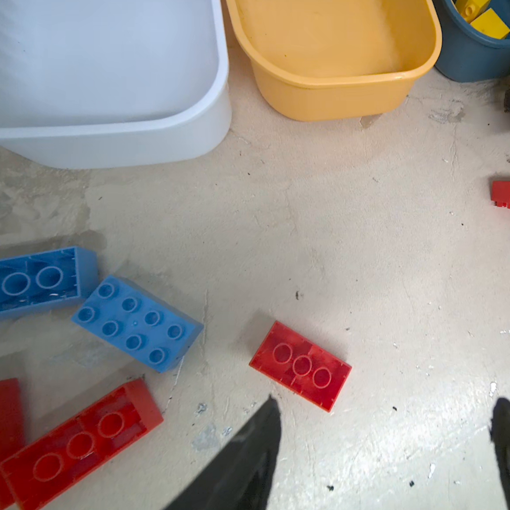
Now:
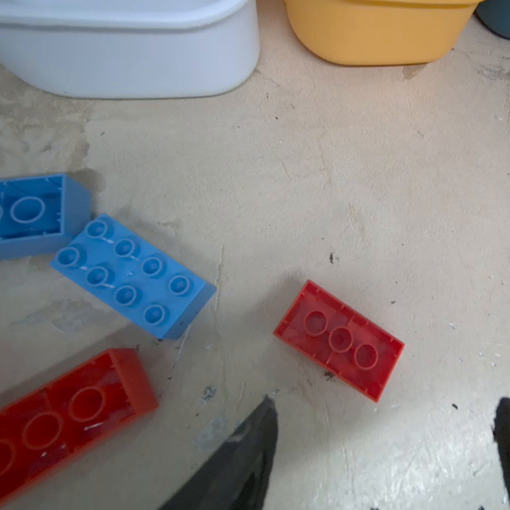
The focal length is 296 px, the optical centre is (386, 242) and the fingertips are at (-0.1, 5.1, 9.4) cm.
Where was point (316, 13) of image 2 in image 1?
[278, 91]
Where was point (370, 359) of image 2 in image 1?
[325, 379]
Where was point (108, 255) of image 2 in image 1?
[117, 311]
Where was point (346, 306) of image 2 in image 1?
[306, 339]
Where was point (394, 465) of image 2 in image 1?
[346, 454]
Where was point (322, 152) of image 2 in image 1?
[289, 203]
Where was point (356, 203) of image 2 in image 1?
[318, 247]
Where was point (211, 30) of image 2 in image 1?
[190, 124]
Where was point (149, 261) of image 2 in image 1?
[149, 313]
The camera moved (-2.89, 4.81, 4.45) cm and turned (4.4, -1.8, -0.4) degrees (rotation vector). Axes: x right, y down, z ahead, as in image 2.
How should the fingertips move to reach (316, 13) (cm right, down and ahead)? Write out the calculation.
In image 1: (278, 91)
Lens distortion: small
Without the rotation = (278, 91) rotated by (-4.4, 1.8, 0.4) degrees = (293, 119)
Disparity in y = 119 − 13 = 106 px
Pixels from centre = 119 − 242 = -123 px
Depth = (focal length × move down − pixels from centre × move ahead) / disparity = (296 × 4.81 − (-123) × 4.45) / 106 = (1423.76 − (-547.35)) / 106 = 1971.11 / 106 = 18.6 cm
Right of the camera ≈ -4.4 cm
Down from the camera ≈ -13.5 cm
From the fingertips = (right, down, depth) − fingertips = (-4.4, -13.5, 18.6) − (-0.1, 5.1, 9.4) = (-4.3, -18.6, 9.2) cm
Is that point where the fingertips would close? no
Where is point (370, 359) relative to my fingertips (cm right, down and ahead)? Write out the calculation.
In image 1: (325, 379)
Lens distortion: small, but non-square pixels can throw off triangulation
Estimated depth ≈ 16.1 cm
Right of the camera ≈ -0.9 cm
Down from the camera ≈ 6.0 cm
From the fingertips = (right, down, depth) − fingertips = (-0.9, 6.0, 16.1) − (-0.1, 5.1, 9.4) = (-0.8, 0.9, 6.7) cm
Is that point where the fingertips would close? no
